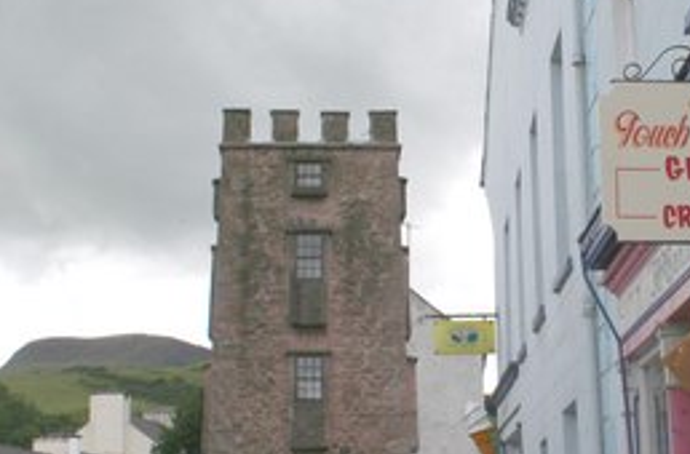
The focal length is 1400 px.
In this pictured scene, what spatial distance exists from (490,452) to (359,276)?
17586 millimetres

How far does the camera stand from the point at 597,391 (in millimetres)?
10900

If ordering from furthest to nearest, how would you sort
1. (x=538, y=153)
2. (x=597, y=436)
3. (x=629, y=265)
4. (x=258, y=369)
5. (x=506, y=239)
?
(x=258, y=369) → (x=506, y=239) → (x=538, y=153) → (x=597, y=436) → (x=629, y=265)

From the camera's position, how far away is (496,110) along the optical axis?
66.5ft

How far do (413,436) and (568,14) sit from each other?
3087 centimetres

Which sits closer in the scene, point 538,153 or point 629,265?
point 629,265

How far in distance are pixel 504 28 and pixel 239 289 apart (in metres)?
25.2

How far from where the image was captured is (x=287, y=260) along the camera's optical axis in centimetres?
4280

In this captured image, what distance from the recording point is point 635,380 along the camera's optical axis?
9368 millimetres

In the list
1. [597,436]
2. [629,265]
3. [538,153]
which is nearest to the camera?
[629,265]

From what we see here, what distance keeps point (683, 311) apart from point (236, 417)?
34297 millimetres

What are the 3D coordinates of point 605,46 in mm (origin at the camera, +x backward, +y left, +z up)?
(-10322, -1951, 1355)

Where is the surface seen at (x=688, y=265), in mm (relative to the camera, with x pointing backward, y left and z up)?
(-7436, -1859, -213)

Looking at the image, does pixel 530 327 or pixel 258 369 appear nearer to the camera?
pixel 530 327

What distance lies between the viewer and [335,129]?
4386cm

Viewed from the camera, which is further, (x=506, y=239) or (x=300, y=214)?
(x=300, y=214)

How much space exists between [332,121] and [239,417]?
31.5 feet

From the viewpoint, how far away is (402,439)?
4142cm

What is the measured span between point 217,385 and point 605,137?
1447 inches

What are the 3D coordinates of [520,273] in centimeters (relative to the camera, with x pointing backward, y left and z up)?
(-1734, -218, -59)

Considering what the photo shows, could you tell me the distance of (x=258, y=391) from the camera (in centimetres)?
4169

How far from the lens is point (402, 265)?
43146 mm

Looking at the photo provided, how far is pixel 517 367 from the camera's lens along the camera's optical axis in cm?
1791
